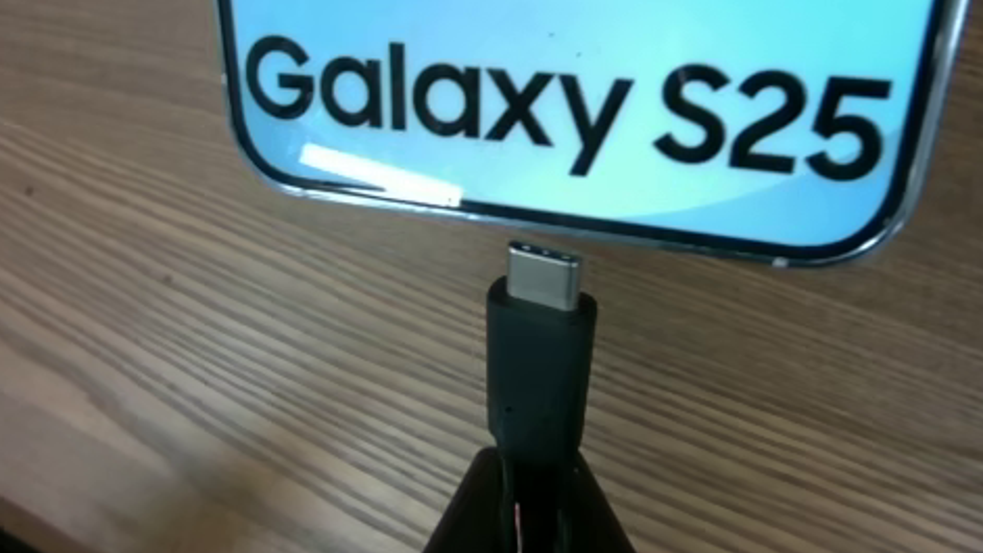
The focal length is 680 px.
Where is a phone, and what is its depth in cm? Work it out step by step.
Location: (591, 49)
Edge pixels: (224, 62), (952, 62)
Size in the image = 952 - 224 = 728 px
Real size ~ 7.0 cm
Depth = focal length * real size / size in the image = 680 * 7.0 / 728 = 6.5 cm
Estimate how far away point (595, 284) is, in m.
0.26
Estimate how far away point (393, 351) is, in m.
0.29
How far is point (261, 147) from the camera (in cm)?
7.6
